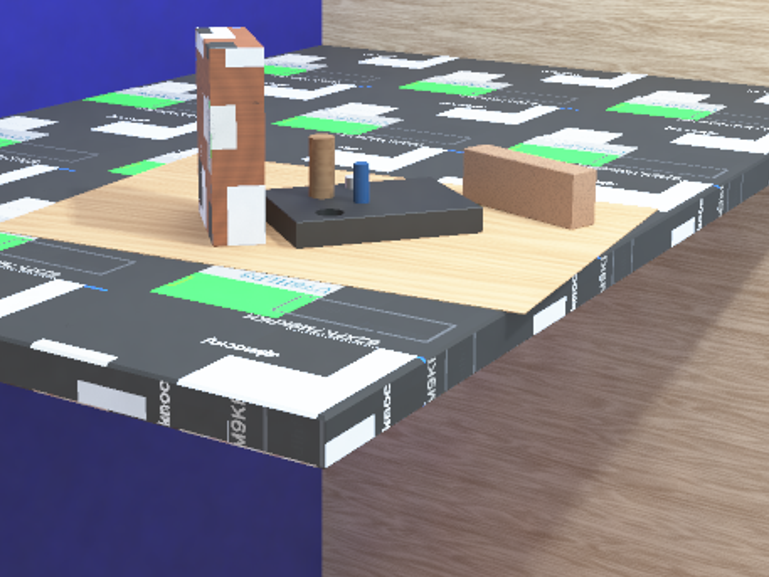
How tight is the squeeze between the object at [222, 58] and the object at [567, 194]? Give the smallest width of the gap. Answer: 16.9 cm
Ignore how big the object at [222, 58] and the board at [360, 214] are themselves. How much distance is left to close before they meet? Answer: 0.6 cm
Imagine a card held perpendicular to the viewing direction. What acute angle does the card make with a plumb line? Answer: 17 degrees
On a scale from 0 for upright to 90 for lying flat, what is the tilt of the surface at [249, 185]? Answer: 0 degrees
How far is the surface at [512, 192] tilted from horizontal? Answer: 90 degrees
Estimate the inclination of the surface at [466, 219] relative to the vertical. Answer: 0 degrees
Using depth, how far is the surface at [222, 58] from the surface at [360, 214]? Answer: 14.9 cm
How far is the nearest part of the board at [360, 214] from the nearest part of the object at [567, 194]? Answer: 2.4 cm
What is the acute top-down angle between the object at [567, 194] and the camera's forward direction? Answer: 41 degrees
